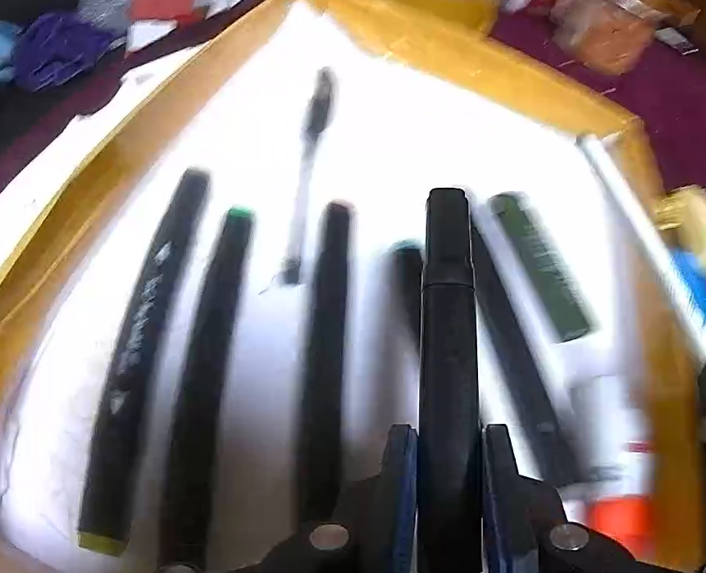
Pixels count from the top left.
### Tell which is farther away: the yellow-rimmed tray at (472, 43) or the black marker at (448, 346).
the yellow-rimmed tray

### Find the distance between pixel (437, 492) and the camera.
0.103 m

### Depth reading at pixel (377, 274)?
0.192 m

